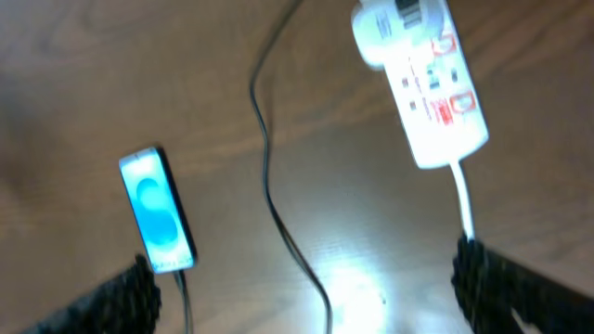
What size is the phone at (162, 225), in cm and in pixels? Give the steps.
Actual size ~ 16.4 cm
Endpoints: (139, 151), (177, 269)
Size in pixels = sqrt((177 - 139)**2 + (269 - 151)**2) = 124 px
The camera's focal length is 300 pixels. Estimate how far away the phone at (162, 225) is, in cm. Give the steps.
Distance from the camera = focal length * actual size / size in pixels = 300 * 16.4 / 124 = 39.7 cm
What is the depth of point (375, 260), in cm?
32.7
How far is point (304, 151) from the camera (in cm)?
33.7
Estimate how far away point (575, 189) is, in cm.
26.6
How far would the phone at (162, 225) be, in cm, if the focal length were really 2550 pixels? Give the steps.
Distance from the camera = focal length * actual size / size in pixels = 2550 * 16.4 / 124 = 337.3 cm
